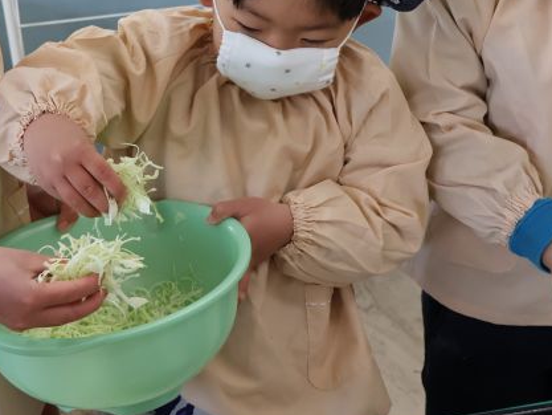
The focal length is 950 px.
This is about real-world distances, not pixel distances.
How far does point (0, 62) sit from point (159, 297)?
34 centimetres

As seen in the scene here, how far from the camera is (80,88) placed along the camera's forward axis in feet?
3.33

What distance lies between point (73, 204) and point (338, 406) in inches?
17.6

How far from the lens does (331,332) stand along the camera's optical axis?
4.01 ft

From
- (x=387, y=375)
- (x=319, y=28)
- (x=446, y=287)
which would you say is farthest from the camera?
(x=387, y=375)

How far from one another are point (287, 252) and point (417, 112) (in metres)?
0.30

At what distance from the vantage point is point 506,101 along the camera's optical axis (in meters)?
1.29

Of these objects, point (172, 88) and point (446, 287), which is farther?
point (446, 287)

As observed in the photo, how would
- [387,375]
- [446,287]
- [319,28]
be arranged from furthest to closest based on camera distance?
[387,375], [446,287], [319,28]

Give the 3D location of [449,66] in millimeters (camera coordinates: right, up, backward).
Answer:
(225, 185, -1266)

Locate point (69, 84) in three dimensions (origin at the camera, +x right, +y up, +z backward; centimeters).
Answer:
(-22, 13, -101)

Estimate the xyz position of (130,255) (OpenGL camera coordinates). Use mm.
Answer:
(-153, -50, -994)

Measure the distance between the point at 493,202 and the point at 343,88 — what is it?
9.2 inches

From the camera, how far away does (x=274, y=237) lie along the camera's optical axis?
108cm

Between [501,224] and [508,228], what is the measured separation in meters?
0.01

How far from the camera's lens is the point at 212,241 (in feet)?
3.55

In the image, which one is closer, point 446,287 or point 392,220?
point 392,220

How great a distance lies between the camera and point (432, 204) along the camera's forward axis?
143 cm

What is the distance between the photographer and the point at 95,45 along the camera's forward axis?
1.10 m

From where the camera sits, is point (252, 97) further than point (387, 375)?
No

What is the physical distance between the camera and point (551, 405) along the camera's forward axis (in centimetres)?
107

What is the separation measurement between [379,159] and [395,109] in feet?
0.25

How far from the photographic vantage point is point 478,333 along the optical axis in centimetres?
144
